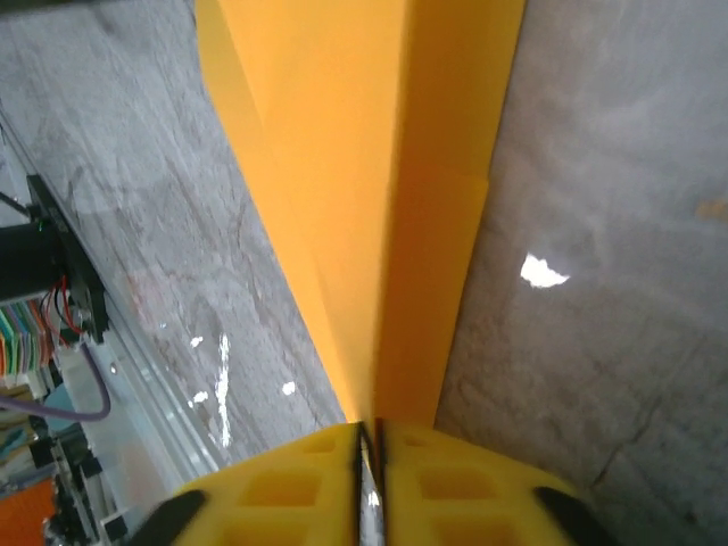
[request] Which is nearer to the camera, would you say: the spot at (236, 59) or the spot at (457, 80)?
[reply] The spot at (457, 80).
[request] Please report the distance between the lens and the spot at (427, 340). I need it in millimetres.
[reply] 81 mm.
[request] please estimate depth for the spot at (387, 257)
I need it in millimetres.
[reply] 73 mm.
